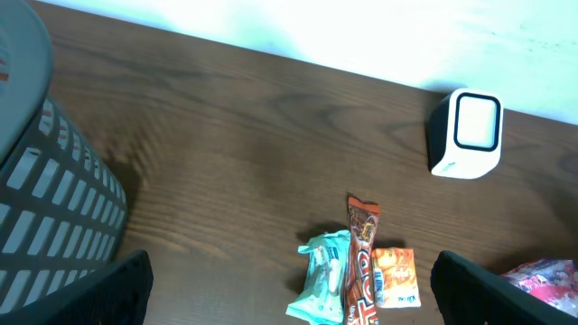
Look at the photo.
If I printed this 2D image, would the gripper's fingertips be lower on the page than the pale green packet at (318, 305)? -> Nope.
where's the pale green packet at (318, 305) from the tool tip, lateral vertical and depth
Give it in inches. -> Right by 1 inch, down by 9 inches and forward by 7 inches.
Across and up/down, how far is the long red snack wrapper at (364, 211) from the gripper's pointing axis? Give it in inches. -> The in-plane displacement from the gripper axis to the long red snack wrapper at (364, 211) amounts to 4 inches right and 7 inches down.
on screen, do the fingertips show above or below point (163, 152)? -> The fingertips appear below point (163, 152) in the image.
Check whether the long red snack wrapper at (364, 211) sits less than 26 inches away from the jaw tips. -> Yep.
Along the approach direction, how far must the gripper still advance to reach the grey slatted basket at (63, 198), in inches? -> Approx. 5 inches.
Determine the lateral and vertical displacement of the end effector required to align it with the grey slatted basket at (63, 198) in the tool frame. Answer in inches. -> To line the gripper up with the grey slatted basket at (63, 198) in its own frame, it should move 7 inches left and 2 inches down.
